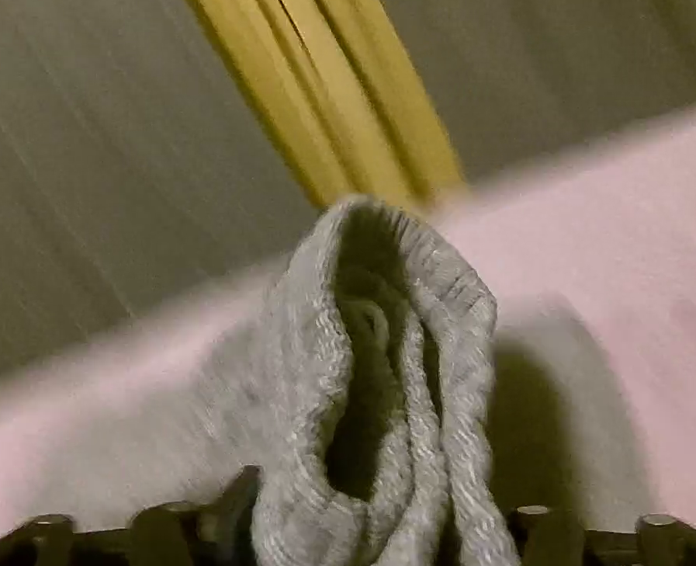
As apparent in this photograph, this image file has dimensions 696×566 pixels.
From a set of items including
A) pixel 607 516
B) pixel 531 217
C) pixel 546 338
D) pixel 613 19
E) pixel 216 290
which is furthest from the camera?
pixel 216 290

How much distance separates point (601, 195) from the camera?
0.415m

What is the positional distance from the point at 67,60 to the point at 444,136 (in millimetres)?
819

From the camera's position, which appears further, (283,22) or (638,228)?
(283,22)

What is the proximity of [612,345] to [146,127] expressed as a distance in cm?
109.1

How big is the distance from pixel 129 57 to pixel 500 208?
3.046ft

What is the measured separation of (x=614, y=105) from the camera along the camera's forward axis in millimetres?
1114

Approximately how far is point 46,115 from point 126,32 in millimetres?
264

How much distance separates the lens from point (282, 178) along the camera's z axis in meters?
1.207

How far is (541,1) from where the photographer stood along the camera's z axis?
1024mm

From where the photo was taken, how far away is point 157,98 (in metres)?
1.119

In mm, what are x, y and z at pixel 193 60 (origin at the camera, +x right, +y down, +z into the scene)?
(-308, -461, 1085)

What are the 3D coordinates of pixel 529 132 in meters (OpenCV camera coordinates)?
(0.383, -0.326, 1.155)

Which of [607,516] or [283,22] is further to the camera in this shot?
[283,22]

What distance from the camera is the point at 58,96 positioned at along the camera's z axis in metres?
1.103

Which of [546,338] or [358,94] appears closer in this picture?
[546,338]

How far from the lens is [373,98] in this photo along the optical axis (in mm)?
1137

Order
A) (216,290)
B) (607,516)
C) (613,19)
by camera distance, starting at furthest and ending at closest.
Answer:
(216,290) → (613,19) → (607,516)

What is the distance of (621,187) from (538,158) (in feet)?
2.682

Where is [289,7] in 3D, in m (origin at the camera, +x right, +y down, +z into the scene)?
(-0.111, -0.548, 1.042)

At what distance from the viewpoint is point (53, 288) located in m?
1.326

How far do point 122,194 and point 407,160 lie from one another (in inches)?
24.83

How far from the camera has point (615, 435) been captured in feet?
0.809
